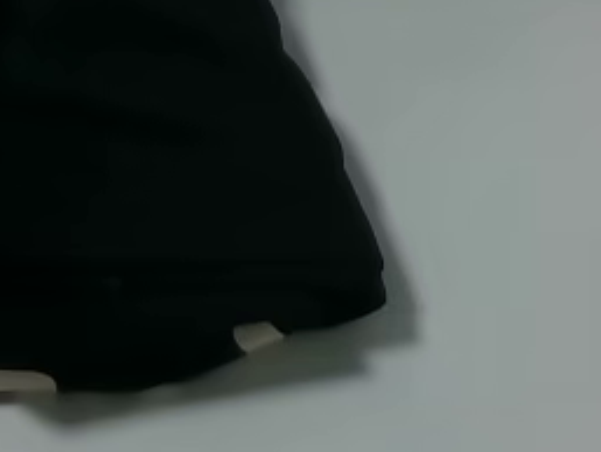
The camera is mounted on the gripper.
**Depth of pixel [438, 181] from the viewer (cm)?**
It's about 51.3 centimeters away.

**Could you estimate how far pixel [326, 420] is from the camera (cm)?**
Looks like 44.2 centimeters.

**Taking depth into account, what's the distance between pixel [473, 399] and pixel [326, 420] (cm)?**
Best guess: 4.8 centimeters.

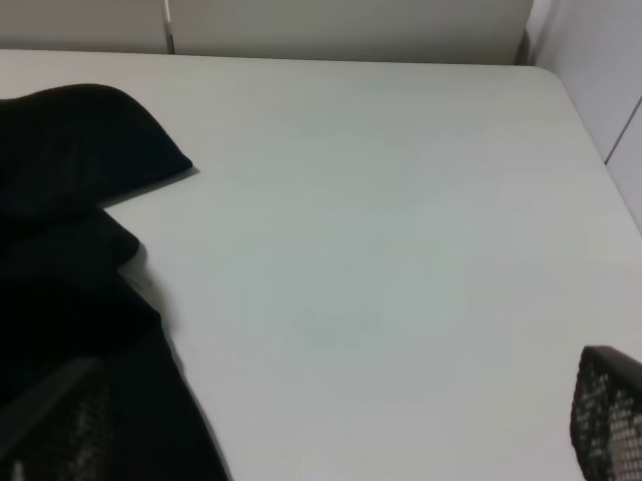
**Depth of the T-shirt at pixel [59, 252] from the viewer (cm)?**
It's about 45.7 centimeters away.

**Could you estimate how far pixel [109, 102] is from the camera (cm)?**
Looks like 55.2 centimeters.

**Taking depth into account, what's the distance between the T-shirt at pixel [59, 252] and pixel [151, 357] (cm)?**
Best guess: 11.8 centimeters.

